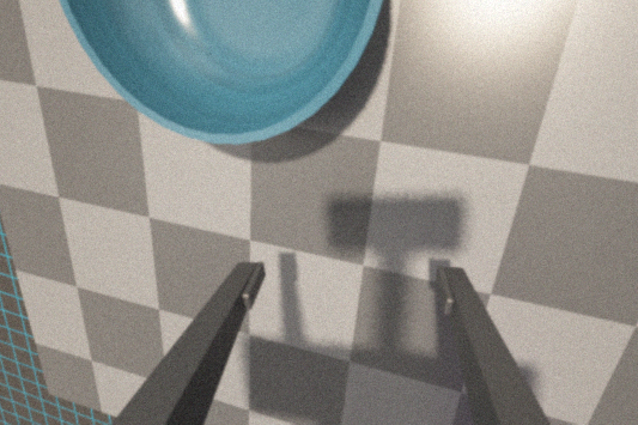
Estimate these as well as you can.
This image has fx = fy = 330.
To line the gripper up with the spot at pixel (73, 229), it needs to move 154 mm left.
To line the gripper up with the spot at pixel (46, 350), it needs to move 208 mm left.
To line the gripper up with the spot at pixel (465, 137), it needs to move 41 mm right.
Moving straight along its axis, the tool tip reaches the level of the spot at pixel (465, 137) after 30 mm.
To be aimed dead at the spot at pixel (46, 350), I should move in my camera view down.
Along the gripper's pointing direction, the spot at pixel (73, 229) lies ahead of the fingertips by 59 mm.
